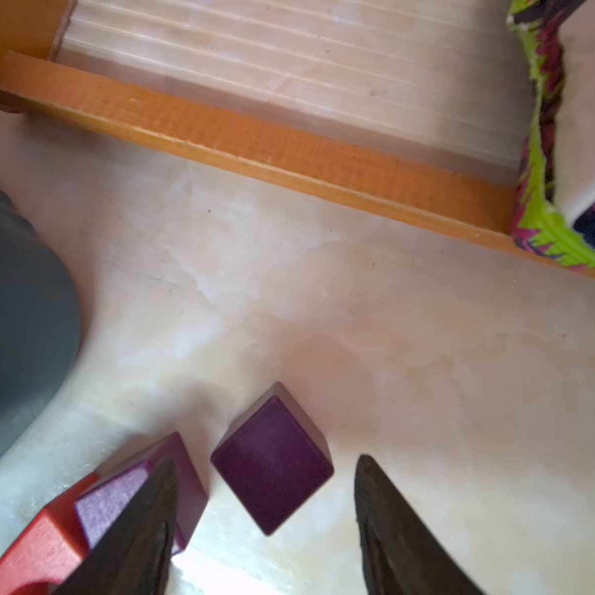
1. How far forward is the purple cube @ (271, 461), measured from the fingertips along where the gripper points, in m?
Approx. 0.01 m.
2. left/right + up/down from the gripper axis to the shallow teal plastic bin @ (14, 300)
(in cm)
You'd move 7 cm left and 4 cm up.
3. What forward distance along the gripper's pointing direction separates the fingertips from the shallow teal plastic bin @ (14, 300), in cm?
Looks like 2 cm.
